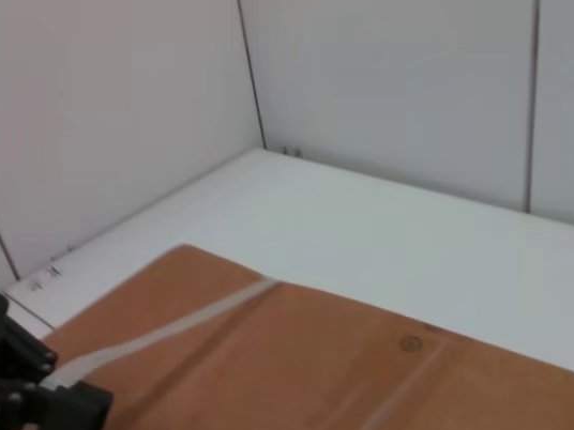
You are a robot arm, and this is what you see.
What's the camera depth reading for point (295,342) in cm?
60.7 cm.

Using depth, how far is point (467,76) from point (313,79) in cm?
23.3 cm.

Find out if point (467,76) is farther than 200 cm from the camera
No.

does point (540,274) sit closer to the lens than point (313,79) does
Yes.

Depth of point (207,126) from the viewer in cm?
92.4 cm.

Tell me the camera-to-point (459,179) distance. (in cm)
79.9 cm.

